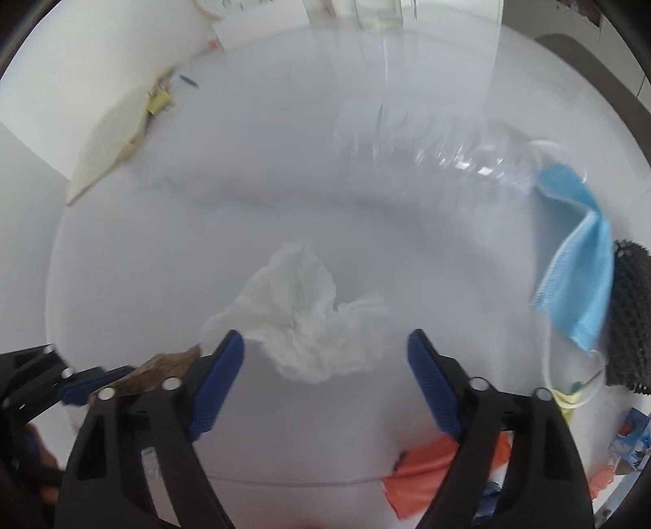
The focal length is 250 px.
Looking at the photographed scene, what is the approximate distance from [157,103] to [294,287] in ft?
1.41

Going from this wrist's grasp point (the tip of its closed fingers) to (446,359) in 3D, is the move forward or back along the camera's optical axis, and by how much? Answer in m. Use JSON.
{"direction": "back", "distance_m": 0.048}

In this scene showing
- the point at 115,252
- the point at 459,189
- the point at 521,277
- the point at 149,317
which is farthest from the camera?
the point at 115,252

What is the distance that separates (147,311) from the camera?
173 mm

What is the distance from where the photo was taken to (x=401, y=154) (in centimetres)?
16.8

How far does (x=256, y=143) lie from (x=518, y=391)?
0.28 metres

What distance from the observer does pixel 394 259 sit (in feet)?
0.48

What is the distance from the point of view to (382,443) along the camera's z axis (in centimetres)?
11.6

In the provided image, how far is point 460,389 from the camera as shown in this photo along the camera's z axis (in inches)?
2.60

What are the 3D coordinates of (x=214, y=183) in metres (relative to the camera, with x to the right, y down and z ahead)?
(-0.098, -0.077, 0.197)

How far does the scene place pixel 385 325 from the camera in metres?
0.14

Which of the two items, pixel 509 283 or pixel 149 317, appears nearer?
pixel 509 283

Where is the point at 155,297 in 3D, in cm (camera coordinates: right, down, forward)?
(-14.3, 2.3, 17.5)

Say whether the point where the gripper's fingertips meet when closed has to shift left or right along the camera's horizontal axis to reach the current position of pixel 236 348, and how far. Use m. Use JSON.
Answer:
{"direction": "left", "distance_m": 0.039}

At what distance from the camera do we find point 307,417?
0.421 feet

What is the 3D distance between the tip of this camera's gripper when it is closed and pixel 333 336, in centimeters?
0.9

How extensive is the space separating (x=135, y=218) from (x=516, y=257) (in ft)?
1.14

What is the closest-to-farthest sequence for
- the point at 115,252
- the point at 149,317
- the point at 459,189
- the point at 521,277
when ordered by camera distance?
the point at 521,277
the point at 459,189
the point at 149,317
the point at 115,252

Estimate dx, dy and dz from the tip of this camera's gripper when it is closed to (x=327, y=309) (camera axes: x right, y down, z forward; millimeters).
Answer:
(0, -14, 13)

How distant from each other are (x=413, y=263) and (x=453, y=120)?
0.14 meters

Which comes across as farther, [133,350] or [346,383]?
[133,350]

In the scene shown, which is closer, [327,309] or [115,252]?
[327,309]

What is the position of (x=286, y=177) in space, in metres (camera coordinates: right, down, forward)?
(-0.030, -0.071, 0.181)

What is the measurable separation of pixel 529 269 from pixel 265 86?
323 mm

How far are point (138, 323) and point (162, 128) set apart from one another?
28.6cm

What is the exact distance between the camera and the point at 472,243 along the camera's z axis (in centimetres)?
13.9

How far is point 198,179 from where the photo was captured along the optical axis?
20.4cm
